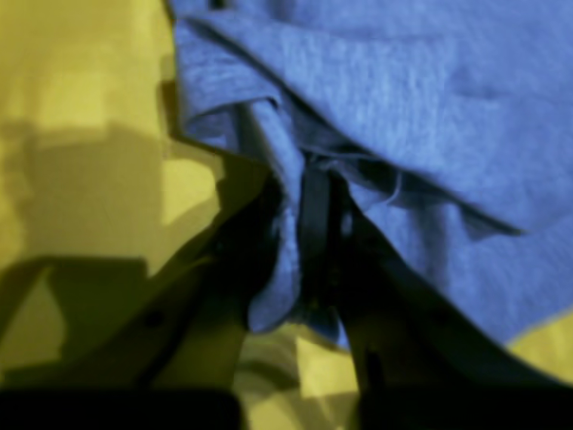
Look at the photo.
the surface at (46,316) / the surface at (44,266) distance ... 0.014 m
further back: the surface at (503,301) or the surface at (44,266) ... the surface at (503,301)
straight-line distance the surface at (145,132) to the surface at (503,301) ... 0.171 m
